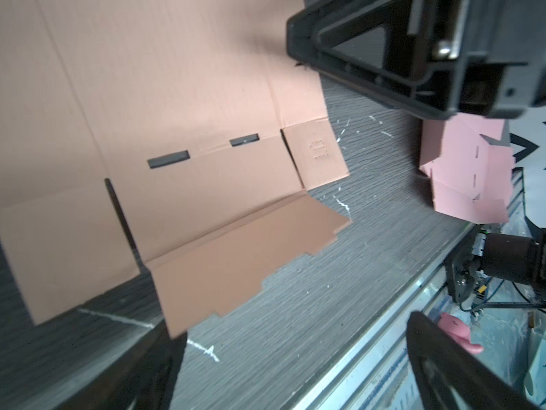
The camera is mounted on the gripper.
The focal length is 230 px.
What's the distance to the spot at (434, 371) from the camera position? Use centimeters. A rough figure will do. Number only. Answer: 7
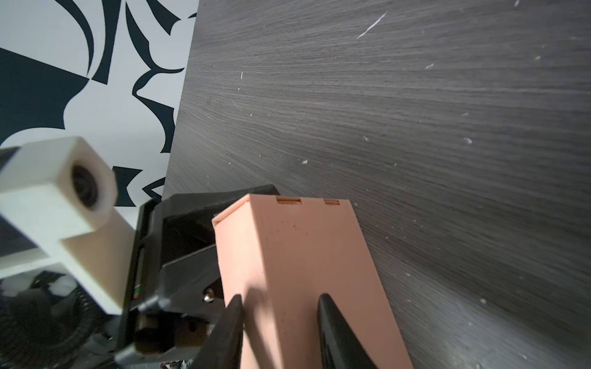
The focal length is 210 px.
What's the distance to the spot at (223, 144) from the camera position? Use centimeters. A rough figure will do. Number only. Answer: 32
